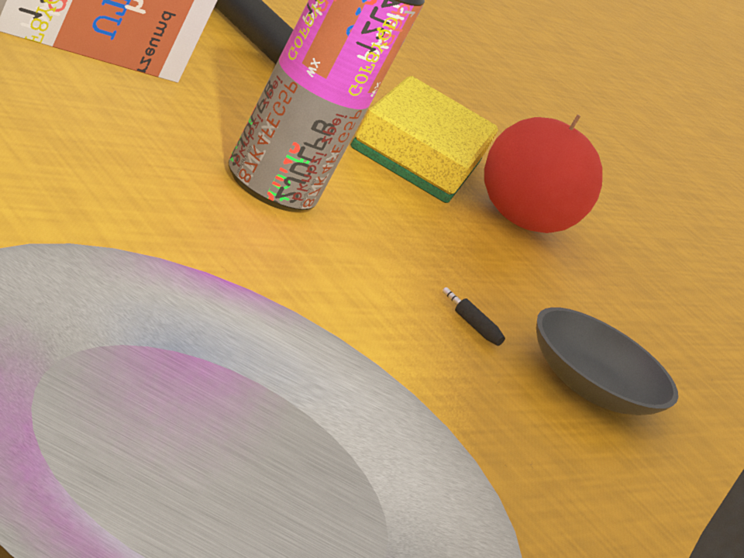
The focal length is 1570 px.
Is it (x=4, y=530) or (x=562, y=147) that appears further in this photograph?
(x=562, y=147)

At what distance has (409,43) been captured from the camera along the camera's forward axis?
4.008 ft

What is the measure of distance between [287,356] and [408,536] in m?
0.107

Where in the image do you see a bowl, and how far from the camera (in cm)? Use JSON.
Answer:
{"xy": [604, 363], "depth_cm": 85.1}

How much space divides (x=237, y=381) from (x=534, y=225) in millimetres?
360

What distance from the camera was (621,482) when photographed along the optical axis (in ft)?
2.461

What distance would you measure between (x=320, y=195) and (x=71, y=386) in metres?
0.280

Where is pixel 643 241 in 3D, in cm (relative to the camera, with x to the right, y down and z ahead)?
(18.7, -2.6, 108.1)

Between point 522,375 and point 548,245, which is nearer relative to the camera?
point 522,375

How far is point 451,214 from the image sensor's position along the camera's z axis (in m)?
0.947

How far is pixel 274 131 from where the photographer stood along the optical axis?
0.810 meters

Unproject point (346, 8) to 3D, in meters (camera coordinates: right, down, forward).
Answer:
(-0.013, -0.135, 0.779)

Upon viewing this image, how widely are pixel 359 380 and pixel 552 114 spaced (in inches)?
23.98

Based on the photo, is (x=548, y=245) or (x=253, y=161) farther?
(x=548, y=245)

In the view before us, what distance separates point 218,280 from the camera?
69.2 centimetres

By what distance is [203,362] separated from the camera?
0.649 m

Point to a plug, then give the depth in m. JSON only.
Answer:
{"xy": [476, 318], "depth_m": 0.815}

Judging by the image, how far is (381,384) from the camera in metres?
0.685

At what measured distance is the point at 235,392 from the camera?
64.1 cm
